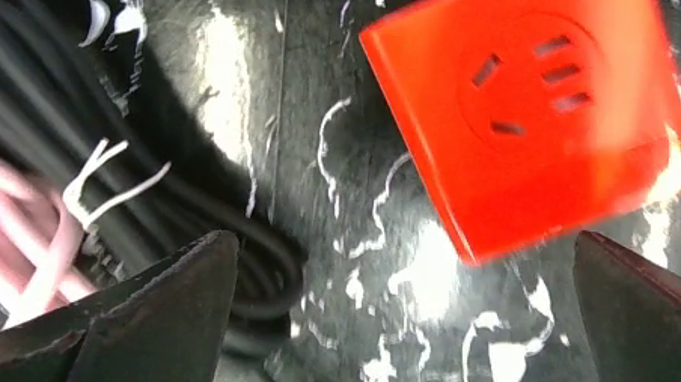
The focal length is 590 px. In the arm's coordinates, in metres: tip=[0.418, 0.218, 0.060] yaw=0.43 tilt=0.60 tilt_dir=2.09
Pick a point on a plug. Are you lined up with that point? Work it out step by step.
Plug: pixel (529, 80)
Spot straight below the gripper: (413, 190)
Gap right in the image ≈ 0.028 m
Gap up in the image ≈ 0.043 m
Image right, in the arm's axes = (cos(yaw), sin(yaw)) = (cos(0.43), sin(0.43)) = (0.909, 0.417)
Image up, in the arm's axes = (-sin(yaw), cos(yaw)) = (-0.417, 0.909)
Move = gap right · image right + gap up · image up = 0.028 · (0.909, 0.417) + 0.043 · (-0.417, 0.909) = (0.008, 0.051) m
New position = tip + move = (0.418, 0.218) + (0.008, 0.051) = (0.426, 0.269) m
Length of the move = √(0.008² + 0.051²) = 0.052 m
Lined up (within 0.02 m)? 0.052 ≥ 0.02, so no
